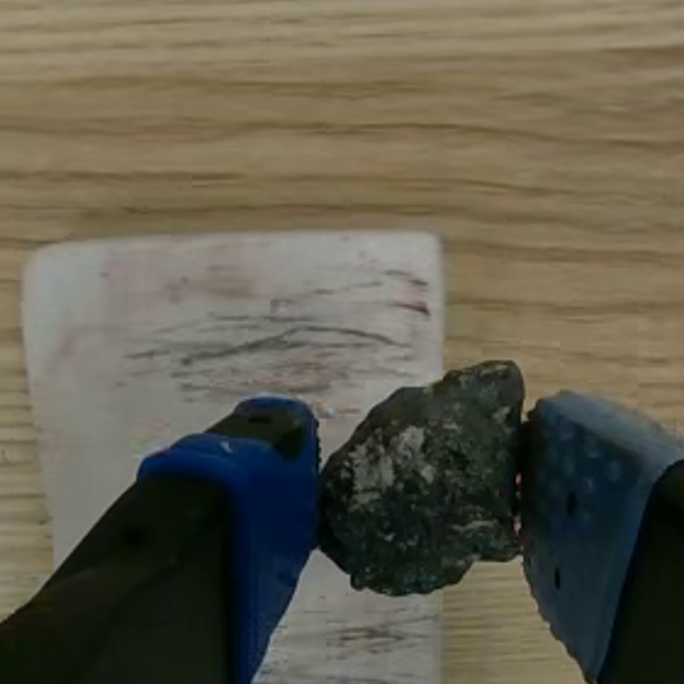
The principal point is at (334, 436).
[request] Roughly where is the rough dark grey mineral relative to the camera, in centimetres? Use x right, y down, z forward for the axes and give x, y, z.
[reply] (1.1, 0.7, 12.9)
